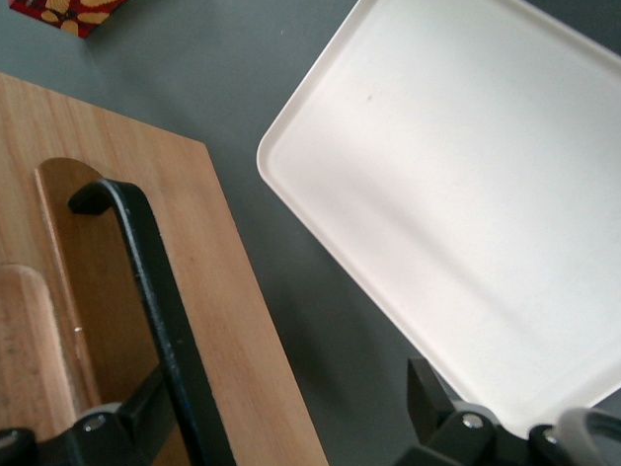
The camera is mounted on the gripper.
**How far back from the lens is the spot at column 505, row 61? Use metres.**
0.310 m

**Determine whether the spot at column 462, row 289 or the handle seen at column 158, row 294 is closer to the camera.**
the handle seen at column 158, row 294

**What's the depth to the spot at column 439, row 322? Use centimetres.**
33.7 cm

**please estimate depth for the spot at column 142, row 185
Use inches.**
8.8 in

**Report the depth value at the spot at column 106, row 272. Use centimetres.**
17.0 cm

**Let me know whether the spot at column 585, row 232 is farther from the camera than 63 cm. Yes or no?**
no

